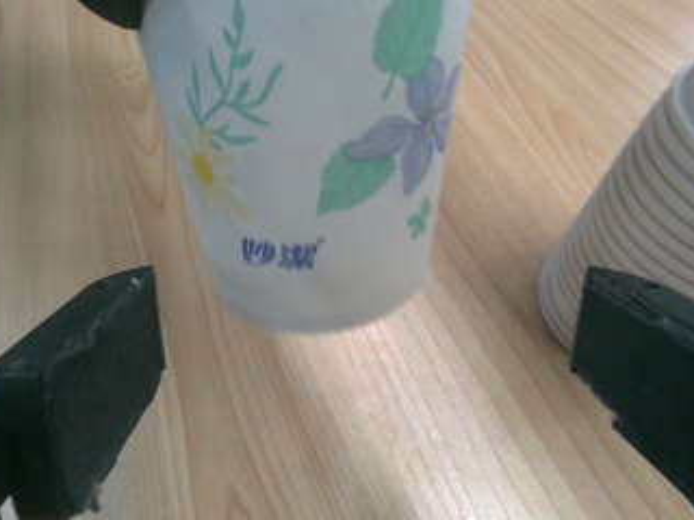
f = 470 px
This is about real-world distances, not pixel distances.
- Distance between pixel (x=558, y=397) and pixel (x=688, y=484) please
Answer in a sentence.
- As the crow flies, pixel (x=558, y=397) to pixel (x=688, y=484) is 12.1 cm.
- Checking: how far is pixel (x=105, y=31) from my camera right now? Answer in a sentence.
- As far as I can tell, pixel (x=105, y=31) is 32.2 cm from the camera.
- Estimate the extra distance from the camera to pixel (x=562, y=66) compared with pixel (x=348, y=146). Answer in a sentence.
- Pixel (x=562, y=66) is farther from the camera than pixel (x=348, y=146) by 23.9 cm.
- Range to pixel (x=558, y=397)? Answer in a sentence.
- The depth at pixel (x=558, y=397) is 18.6 cm.
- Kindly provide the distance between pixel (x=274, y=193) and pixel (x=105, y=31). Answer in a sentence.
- The direct distance between pixel (x=274, y=193) and pixel (x=105, y=31) works out to 32.0 cm.
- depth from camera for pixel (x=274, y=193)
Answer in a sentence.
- The distance between the camera and pixel (x=274, y=193) comes out to 8.7 cm.
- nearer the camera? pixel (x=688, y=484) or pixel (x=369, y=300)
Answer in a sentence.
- Weighing pixel (x=688, y=484) against pixel (x=369, y=300) for camera distance, the nearer is pixel (x=688, y=484).
